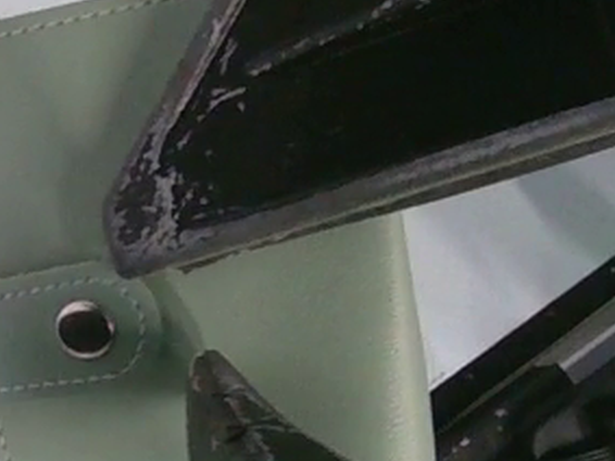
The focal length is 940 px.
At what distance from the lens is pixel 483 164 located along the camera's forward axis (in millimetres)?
130

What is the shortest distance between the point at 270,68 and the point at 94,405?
0.06m

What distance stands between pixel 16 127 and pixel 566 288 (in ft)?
0.98

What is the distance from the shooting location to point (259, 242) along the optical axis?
140 millimetres

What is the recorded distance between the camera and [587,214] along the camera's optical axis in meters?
0.41

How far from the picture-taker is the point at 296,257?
0.15 metres

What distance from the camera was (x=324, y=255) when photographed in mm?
148

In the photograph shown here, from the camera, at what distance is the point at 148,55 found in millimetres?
146

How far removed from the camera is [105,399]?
0.15 m

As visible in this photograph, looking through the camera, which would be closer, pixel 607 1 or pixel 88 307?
pixel 607 1

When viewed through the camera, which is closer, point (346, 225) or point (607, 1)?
point (607, 1)

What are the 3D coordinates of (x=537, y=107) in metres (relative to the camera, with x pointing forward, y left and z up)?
(0.128, -0.028, 0.015)

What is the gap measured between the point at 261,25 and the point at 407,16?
20mm

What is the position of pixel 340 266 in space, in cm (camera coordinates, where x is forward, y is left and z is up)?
(14.8, -0.4, -0.6)

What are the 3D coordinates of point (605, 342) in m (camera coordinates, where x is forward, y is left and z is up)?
(0.401, -0.113, -0.045)

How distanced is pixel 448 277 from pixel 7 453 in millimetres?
262

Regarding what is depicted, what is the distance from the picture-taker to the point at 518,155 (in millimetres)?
128

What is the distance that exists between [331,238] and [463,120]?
2.8 centimetres

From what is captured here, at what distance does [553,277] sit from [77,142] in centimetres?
29.0

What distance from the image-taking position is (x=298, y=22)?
136mm
